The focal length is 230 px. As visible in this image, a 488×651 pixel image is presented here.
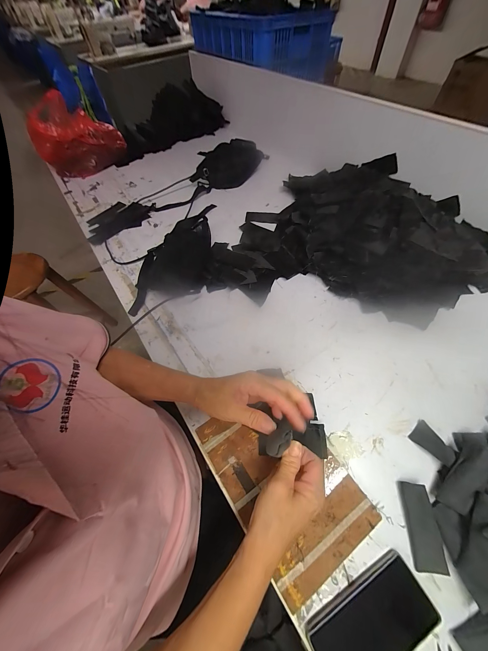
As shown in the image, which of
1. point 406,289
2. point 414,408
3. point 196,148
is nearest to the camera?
point 414,408

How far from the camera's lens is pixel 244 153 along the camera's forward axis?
0.931 metres

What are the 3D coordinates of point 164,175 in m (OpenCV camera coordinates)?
(-0.344, -0.650, 1.008)

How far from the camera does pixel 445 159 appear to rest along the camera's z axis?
60.6 cm

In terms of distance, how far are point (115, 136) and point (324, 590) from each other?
1.586m

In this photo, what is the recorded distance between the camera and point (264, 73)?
948 mm

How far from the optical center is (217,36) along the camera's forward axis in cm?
106.3

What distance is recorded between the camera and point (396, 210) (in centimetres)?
64.0

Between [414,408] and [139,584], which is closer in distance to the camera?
[139,584]

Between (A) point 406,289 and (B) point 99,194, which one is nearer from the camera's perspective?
(A) point 406,289

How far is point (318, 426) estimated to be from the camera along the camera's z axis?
1.339ft

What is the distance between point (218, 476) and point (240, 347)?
0.250 metres

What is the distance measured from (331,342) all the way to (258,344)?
0.165m

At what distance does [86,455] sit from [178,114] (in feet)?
5.040

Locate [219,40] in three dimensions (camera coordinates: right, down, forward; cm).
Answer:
(-11.2, -130.7, 106.7)

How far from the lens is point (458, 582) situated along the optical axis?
31.3 cm

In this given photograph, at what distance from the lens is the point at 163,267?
2.197 feet

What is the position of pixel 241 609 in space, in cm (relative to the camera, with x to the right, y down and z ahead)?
(-0.2, 25.2, 20.7)

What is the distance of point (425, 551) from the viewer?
33.3 centimetres

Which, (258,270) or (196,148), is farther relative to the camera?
(196,148)

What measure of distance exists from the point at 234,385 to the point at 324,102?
3.622ft

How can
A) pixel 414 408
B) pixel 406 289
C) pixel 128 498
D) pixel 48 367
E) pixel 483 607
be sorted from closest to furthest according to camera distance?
pixel 48 367
pixel 128 498
pixel 483 607
pixel 414 408
pixel 406 289

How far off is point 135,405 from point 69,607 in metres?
0.171
